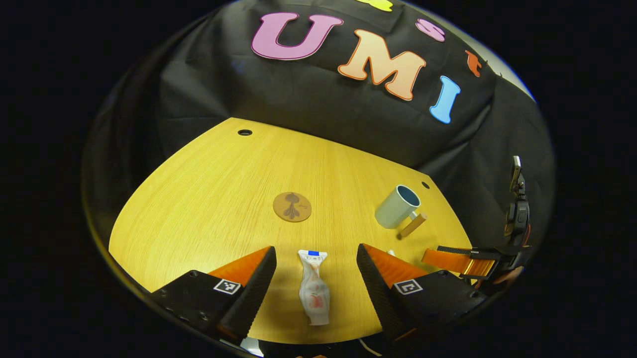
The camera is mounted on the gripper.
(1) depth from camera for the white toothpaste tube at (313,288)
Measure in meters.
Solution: Depth: 0.185 meters.
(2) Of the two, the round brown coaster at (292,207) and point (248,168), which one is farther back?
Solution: The more distant is point (248,168).
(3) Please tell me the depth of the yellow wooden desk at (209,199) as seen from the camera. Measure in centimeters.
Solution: Maybe 26.5 centimeters.
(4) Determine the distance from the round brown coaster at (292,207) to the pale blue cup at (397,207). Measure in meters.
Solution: Somewhere around 0.223 meters.
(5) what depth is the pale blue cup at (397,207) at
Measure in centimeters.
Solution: Somewhere near 31.0 centimeters.
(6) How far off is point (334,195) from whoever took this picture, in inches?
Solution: The depth is 15.5 inches.
